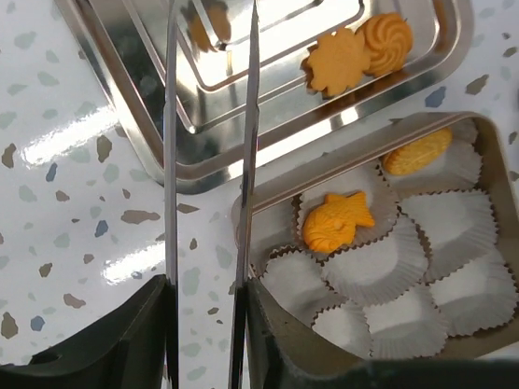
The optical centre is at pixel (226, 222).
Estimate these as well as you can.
Prompt: Camera-frame coordinates of the flower cookie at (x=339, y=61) (x right, y down, z forward), in metres?
Response: (0.079, -0.113, 0.253)

